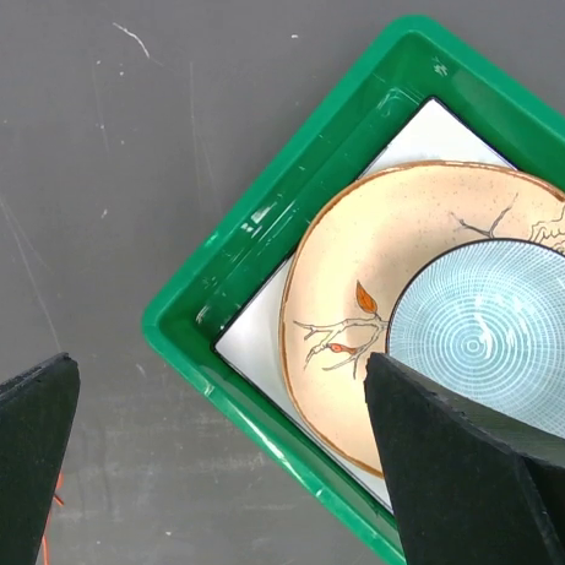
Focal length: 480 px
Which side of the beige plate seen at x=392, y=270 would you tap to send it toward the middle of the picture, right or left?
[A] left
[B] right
[B]
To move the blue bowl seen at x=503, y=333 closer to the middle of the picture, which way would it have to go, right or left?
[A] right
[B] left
[B]
